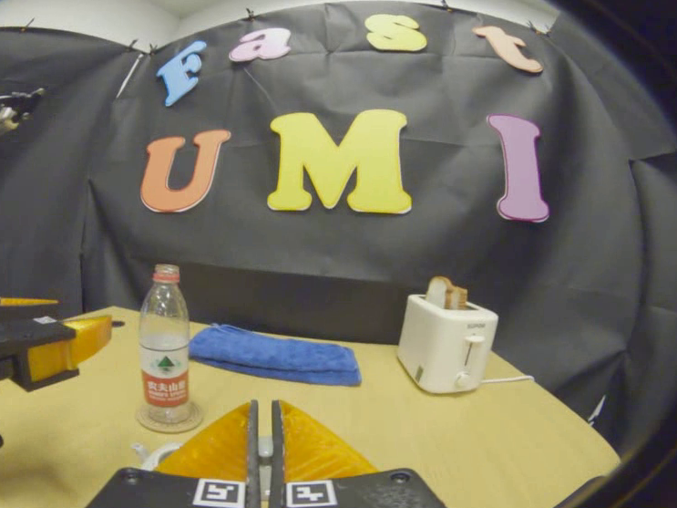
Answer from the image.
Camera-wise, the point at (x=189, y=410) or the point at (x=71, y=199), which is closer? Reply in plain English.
Of the two, the point at (x=189, y=410) and the point at (x=71, y=199), the one nearest the camera is the point at (x=189, y=410).
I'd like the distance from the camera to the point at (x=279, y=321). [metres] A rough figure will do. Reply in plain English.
The distance from the camera to the point at (x=279, y=321) is 0.71 metres.
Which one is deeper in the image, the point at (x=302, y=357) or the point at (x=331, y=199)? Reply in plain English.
Between the point at (x=302, y=357) and the point at (x=331, y=199), the one that lies farther from the camera is the point at (x=331, y=199).
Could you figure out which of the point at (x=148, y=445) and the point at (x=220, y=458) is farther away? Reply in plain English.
Seen from the camera, of the point at (x=148, y=445) and the point at (x=220, y=458) the further one is the point at (x=148, y=445).
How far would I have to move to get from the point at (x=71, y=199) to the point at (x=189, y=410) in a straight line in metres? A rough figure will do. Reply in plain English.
Measured in 3D, the distance from the point at (x=71, y=199) to the point at (x=189, y=410) is 1.00 metres.
